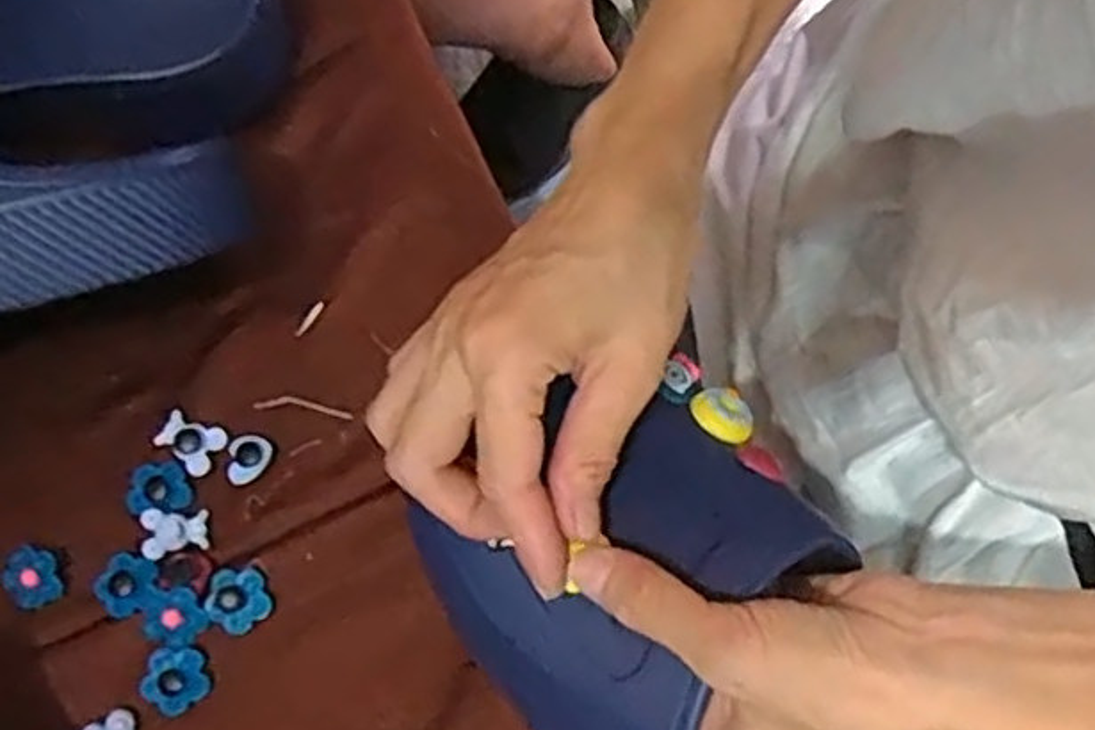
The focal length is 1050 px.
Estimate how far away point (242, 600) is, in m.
0.413
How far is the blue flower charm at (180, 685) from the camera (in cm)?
40.9
